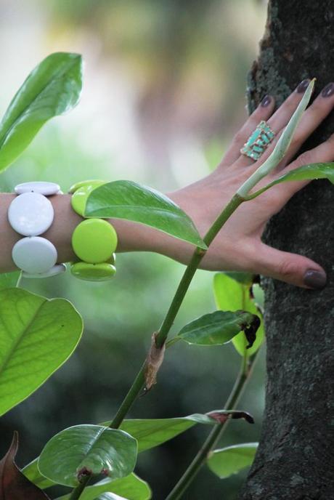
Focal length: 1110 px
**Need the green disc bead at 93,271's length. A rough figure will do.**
4 cm.

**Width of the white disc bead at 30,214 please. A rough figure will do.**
4 cm.

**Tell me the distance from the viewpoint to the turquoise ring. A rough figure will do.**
92 cm.

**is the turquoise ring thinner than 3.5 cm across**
Yes.

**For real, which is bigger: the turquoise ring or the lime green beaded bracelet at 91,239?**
The lime green beaded bracelet.

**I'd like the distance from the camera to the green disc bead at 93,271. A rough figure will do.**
87 cm.

